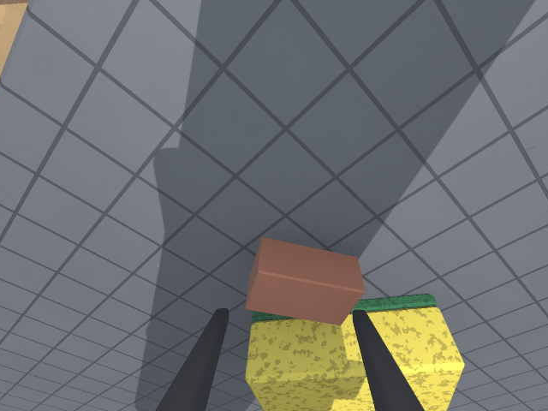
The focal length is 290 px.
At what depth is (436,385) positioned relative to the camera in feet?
0.388

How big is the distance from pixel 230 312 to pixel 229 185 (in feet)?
0.258

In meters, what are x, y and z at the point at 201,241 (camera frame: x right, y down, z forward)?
(-0.029, 0.015, 0.122)

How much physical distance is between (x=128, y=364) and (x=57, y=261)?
95mm

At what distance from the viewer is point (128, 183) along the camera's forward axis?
0.349 feet

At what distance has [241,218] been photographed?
114 millimetres

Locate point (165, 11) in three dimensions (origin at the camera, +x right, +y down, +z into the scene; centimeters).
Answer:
(-2.7, -4.8, 7.4)

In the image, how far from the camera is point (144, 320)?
6.27 inches

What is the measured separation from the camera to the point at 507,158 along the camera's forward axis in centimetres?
9.3

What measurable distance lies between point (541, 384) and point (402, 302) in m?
0.150

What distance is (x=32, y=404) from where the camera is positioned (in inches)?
9.36

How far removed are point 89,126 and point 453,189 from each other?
122 millimetres

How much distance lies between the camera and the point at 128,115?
91 mm

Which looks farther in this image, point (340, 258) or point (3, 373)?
point (3, 373)

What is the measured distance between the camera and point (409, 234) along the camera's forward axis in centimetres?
11.4

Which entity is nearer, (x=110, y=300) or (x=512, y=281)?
(x=512, y=281)
